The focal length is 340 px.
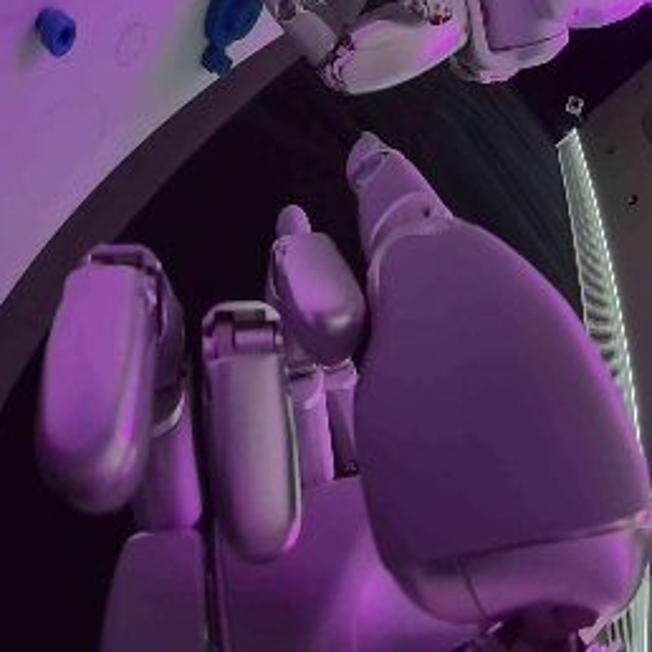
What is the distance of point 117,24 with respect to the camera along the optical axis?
138mm

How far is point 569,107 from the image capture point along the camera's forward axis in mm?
2350

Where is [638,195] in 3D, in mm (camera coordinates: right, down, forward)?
(2220, -703, 1675)

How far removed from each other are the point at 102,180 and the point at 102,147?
4.2cm

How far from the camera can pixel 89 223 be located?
0.820ft

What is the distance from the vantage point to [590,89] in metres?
2.187

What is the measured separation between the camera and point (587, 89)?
219.4cm

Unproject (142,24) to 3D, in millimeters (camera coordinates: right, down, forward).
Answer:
(-115, -135, 155)

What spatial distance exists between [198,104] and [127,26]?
0.591 ft

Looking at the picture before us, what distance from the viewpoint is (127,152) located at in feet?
0.763

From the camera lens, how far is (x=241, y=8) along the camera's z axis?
21.1 cm

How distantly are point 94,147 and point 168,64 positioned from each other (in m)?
0.071

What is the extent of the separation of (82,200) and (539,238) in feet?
6.884

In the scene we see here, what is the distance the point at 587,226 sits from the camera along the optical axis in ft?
6.603

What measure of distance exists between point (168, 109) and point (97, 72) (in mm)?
104

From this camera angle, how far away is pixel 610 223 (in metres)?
1.855

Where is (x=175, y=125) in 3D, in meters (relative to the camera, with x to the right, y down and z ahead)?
(-0.155, -0.153, 0.300)
